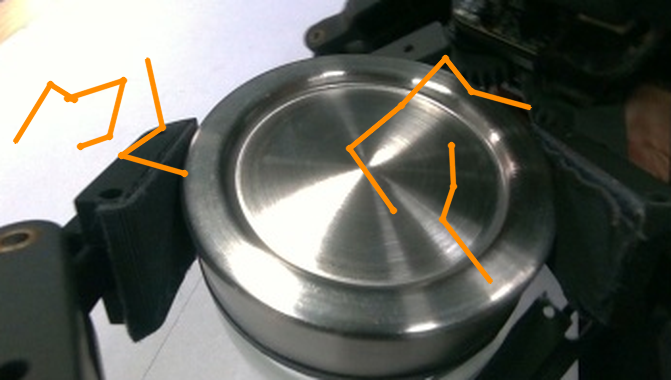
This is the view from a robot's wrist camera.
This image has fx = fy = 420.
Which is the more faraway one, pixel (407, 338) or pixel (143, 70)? Of the two, pixel (407, 338) and pixel (143, 70), the farther is pixel (143, 70).
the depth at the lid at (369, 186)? The estimated depth of the lid at (369, 186) from the camera is 0.084 m.
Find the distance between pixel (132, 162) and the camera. The scene depth at pixel (132, 162) is 0.083 m.
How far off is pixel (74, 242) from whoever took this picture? Relative to the camera, pixel (74, 242) sits at a depth of 0.074 m.
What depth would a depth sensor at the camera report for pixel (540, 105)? The distance between the lens and pixel (540, 105) is 0.113 m.
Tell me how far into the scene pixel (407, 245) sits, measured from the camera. The range from the camera to pixel (407, 245) is 0.076 m.
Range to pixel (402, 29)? The camera sees pixel (402, 29) at a depth of 0.139 m.
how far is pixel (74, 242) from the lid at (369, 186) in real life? In the real scene, the lid at (369, 186) and pixel (74, 242) are separated by 0.055 m, point to point.
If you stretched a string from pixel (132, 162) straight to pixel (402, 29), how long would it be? From pixel (132, 162) to pixel (402, 29) it is 0.097 m.
